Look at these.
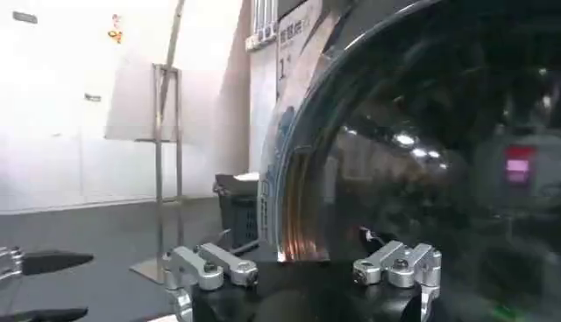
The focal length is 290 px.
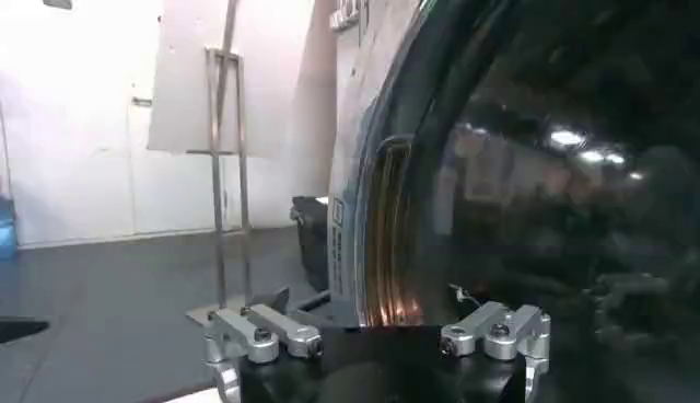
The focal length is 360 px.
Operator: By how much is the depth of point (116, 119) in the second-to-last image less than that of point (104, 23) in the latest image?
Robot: 4.1 feet
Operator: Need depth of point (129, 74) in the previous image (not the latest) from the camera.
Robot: 4.2 feet
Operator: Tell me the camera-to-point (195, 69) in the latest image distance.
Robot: 4.1 feet
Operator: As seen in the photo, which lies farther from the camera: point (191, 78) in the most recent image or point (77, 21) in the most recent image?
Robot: point (77, 21) in the most recent image
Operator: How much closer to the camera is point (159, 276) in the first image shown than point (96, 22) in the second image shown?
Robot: 3.5 feet
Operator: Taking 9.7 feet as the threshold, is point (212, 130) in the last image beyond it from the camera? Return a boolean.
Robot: false
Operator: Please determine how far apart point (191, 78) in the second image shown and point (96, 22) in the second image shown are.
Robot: 6.5 feet
